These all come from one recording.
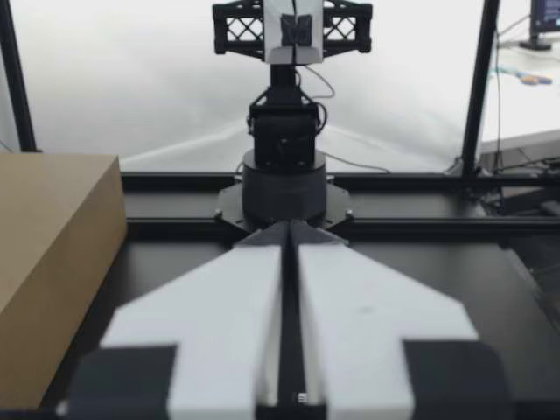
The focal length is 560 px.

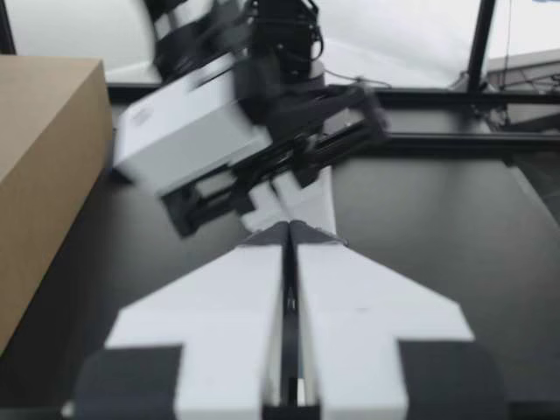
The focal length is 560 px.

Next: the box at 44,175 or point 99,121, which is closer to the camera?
the box at 44,175
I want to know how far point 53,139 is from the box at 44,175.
4.1 cm
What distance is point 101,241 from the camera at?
58.2 cm
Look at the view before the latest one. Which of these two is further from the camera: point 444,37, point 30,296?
point 444,37
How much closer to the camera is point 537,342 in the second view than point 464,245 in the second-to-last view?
29.0 cm
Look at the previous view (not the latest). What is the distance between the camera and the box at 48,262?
52.3 cm
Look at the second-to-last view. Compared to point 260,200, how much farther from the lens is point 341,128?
26.3 cm
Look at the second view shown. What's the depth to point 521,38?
113.9 cm
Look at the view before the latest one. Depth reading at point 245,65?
96.5 cm
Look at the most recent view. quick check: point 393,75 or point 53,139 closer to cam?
point 53,139
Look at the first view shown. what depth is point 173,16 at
89.1 cm
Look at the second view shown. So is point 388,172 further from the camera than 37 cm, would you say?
yes
